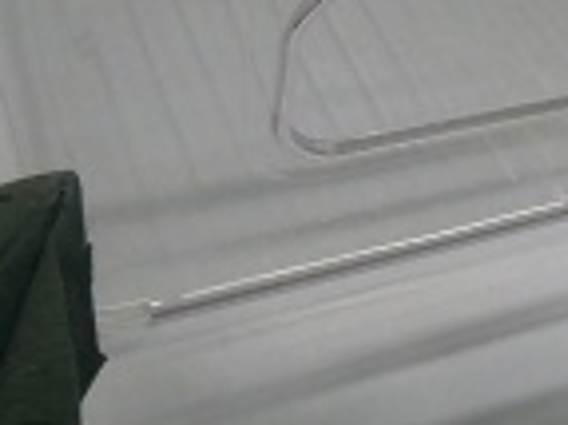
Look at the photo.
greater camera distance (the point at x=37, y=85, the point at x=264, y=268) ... The point at x=264, y=268.
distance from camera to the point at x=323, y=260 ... 16.0 cm.
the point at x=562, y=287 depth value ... 16.2 cm.
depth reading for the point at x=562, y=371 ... 15.2 cm.
